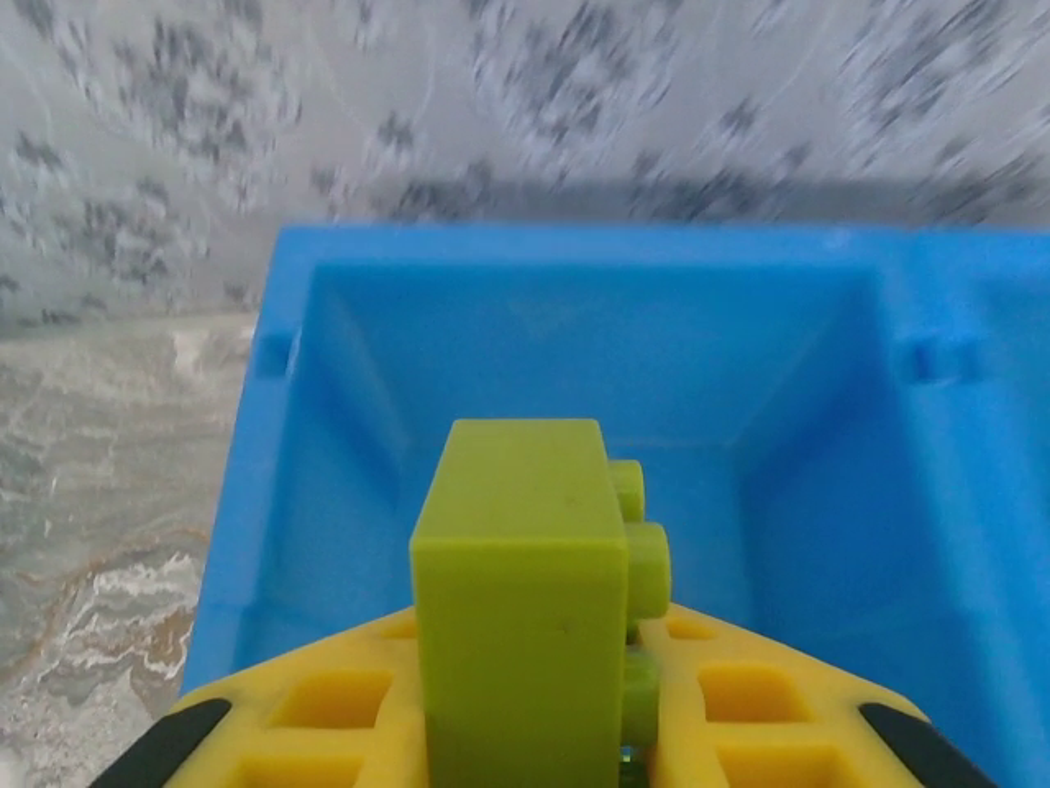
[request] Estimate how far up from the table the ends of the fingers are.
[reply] The drop is 13.6 cm.
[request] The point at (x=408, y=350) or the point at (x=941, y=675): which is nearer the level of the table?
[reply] The point at (x=408, y=350) is lower.
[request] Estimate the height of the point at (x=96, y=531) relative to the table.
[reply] It's 0.0 cm up.
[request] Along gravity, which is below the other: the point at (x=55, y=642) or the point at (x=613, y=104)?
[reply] The point at (x=55, y=642) is lower.
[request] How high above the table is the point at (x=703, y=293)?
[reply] It's 10.2 cm up.
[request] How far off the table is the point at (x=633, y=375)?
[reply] Its height is 6.1 cm.
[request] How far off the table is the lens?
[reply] The camera is at 23.4 cm.
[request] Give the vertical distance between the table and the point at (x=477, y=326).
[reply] It's 8.7 cm up.
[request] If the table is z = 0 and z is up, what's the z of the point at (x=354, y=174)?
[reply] It's 6.3 cm up.
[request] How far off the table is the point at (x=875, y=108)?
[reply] It's 8.1 cm up.
